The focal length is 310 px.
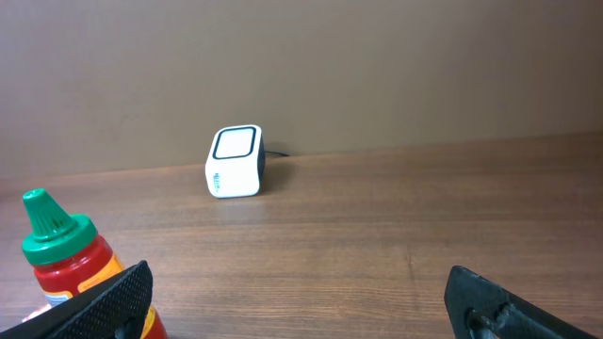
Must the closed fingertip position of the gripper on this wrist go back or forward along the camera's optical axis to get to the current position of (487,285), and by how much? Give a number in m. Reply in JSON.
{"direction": "back", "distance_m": 0.018}

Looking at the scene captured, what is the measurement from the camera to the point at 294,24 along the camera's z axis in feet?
1.741

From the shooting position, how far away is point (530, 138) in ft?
1.865

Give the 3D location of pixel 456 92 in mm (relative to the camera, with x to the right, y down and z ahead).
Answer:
(288, -138, 554)

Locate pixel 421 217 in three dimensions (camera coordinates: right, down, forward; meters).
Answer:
(0.164, 0.065, 0.407)

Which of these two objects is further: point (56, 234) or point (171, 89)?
point (171, 89)

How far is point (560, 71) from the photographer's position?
521 mm

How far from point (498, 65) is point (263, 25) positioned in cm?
41.6

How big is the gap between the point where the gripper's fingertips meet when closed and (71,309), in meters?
0.057

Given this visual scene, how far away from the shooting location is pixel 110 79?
2.003ft

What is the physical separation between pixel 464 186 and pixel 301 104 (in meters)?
0.317

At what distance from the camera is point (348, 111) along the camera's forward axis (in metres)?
0.591

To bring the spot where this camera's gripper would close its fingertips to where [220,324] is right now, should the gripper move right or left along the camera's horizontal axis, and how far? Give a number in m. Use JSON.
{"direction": "left", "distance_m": 0.076}

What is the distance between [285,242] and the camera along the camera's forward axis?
1.304ft

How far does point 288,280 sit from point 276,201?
169 millimetres

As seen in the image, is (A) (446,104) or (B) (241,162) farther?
(A) (446,104)

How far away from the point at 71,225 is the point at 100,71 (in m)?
0.532

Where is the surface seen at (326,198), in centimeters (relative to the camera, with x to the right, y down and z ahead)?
(4.3, 4.7, 47.9)

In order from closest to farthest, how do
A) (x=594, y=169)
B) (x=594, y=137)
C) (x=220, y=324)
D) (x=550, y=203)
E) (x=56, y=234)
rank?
(x=56, y=234) < (x=220, y=324) < (x=550, y=203) < (x=594, y=169) < (x=594, y=137)

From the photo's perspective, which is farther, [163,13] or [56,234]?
[163,13]

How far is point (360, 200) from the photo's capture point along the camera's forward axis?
0.463m

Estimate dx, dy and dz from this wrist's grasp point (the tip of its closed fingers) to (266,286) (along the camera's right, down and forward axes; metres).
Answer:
(-0.035, 0.095, 0.239)

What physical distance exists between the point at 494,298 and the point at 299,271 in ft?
0.958

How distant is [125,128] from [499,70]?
0.742 m

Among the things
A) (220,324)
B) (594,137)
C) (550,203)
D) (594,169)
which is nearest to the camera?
(220,324)

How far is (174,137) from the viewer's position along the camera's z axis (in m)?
0.655

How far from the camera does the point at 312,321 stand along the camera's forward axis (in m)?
0.288
